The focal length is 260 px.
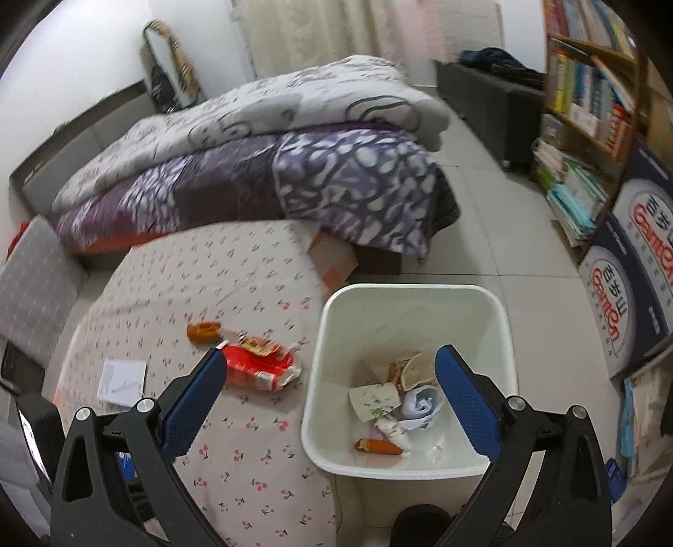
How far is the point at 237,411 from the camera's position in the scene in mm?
250

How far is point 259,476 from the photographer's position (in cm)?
20.1

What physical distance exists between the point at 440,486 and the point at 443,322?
32.8 cm

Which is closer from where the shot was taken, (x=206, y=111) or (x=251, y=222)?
(x=251, y=222)

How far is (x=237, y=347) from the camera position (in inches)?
10.36

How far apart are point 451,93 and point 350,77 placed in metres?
1.105

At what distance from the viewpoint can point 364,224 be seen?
0.428m

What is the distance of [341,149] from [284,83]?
2.878ft

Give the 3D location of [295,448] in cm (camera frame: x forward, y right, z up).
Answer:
(21.4, -3.6, -16.7)

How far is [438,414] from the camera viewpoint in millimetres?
382

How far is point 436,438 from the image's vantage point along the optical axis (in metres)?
0.384

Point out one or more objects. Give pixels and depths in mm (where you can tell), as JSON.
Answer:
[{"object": "cherry-print table", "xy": [253, 455], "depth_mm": 217}, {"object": "red carton", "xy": [259, 366], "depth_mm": 244}, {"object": "white trash bin", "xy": [501, 324], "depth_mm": 257}, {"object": "bookshelf", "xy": [589, 126]}]

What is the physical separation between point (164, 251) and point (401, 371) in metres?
0.520

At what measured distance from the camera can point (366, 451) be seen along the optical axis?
1.308 feet

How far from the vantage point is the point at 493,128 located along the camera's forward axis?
84.6 centimetres

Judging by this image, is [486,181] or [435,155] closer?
[486,181]

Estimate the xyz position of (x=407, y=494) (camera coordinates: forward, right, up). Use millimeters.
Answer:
(340, 139, -396)

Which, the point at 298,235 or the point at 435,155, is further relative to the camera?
the point at 435,155
